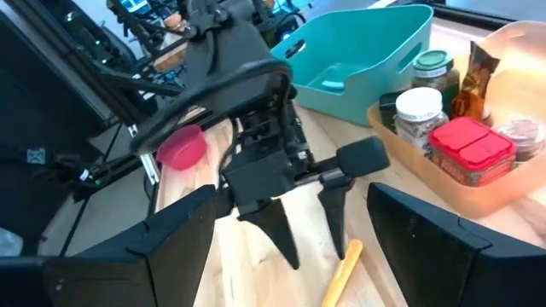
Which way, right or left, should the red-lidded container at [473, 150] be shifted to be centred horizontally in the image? left
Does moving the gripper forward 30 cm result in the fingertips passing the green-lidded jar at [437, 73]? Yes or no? yes
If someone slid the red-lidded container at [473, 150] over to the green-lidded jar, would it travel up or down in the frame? up
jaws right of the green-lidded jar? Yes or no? no
